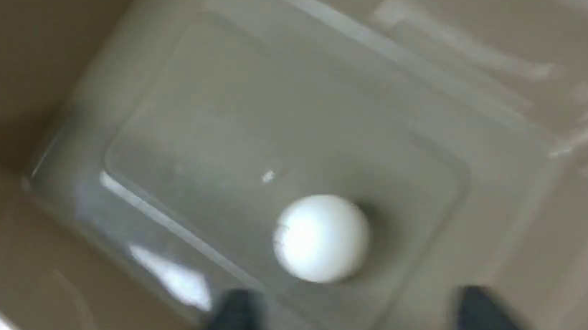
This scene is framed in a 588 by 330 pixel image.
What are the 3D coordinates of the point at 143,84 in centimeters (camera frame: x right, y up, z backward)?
(-8.8, 4.7, -38.2)

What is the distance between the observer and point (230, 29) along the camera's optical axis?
1.236 feet

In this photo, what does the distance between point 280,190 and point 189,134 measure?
0.207 ft

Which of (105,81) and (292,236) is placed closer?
(292,236)

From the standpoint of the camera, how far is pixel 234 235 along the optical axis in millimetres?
354

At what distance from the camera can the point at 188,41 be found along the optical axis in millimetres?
381

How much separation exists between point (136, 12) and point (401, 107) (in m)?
0.169

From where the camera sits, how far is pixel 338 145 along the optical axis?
350mm

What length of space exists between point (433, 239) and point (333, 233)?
62 millimetres

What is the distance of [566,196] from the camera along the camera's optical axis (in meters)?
0.312

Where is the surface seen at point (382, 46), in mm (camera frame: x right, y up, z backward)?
(49, 65, -354)

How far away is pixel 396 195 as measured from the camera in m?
0.340

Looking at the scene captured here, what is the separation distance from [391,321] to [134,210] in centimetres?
15.4

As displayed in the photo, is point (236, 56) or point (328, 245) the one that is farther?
point (236, 56)

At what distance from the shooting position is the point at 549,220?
12.40 inches

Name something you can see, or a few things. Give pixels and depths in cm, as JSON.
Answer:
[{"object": "box", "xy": [9, 43], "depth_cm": 33.8}, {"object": "ball", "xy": [321, 238], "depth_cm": 30.1}]

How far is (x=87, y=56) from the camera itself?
386 mm

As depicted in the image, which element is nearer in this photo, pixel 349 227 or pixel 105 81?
pixel 349 227
